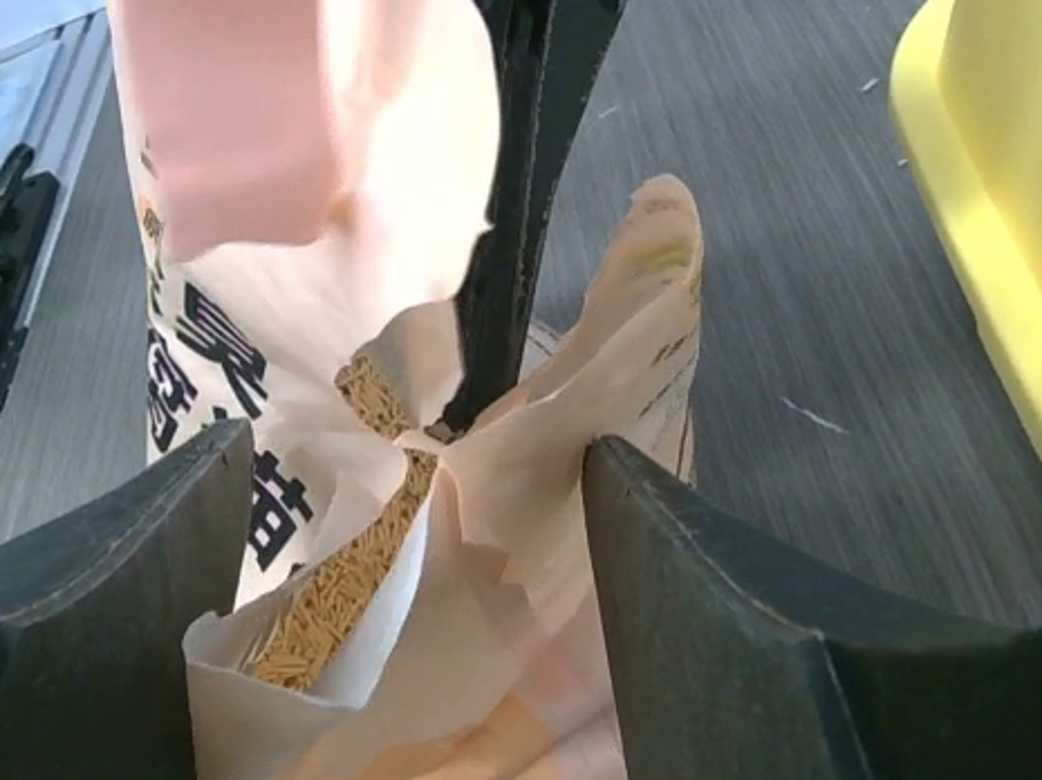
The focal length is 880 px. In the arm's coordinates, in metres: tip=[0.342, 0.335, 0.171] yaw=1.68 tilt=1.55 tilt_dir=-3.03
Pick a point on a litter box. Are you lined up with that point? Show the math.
Litter box: at (1018, 75)
Where the gripper would land, going straight down: (591, 702)
Error right in the image ≈ 0.133 m
Error up in the image ≈ 0.093 m
Image right, in the arm's axes = (cos(yaw), sin(yaw)) = (cos(1.68), sin(1.68)) = (-0.109, 0.994)
Image up, in the arm's axes = (-sin(yaw), cos(yaw)) = (-0.994, -0.109)
Move = error right × image right + error up × image up = 0.133 × (-0.109, 0.994) + 0.093 × (-0.994, -0.109) = (-0.107, 0.122) m
New position = tip + move = (0.342, 0.335) + (-0.107, 0.122) = (0.235, 0.457) m
Distance to move = √((-0.107)² + 0.122²) = 0.162 m
Lined up (within 0.02 m)? 0.162 ≥ 0.02, so no
